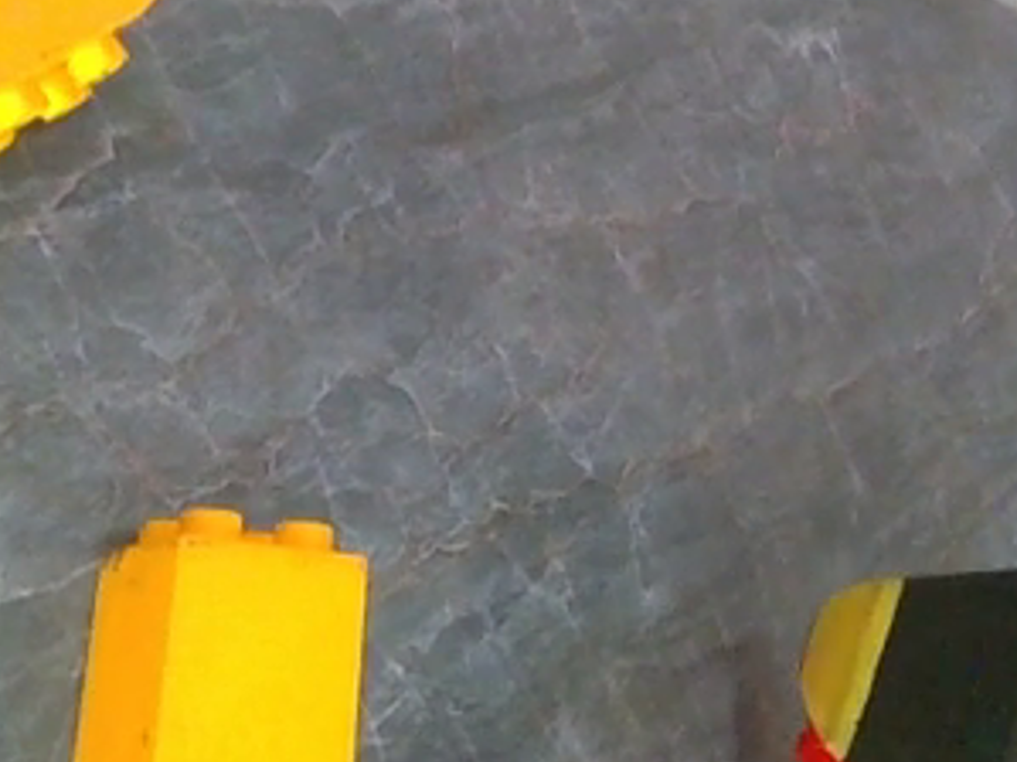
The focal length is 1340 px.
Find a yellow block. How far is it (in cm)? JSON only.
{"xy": [222, 692], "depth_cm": 19.1}
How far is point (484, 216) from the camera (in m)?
0.286
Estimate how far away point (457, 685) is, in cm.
25.0
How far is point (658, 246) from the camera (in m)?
0.316
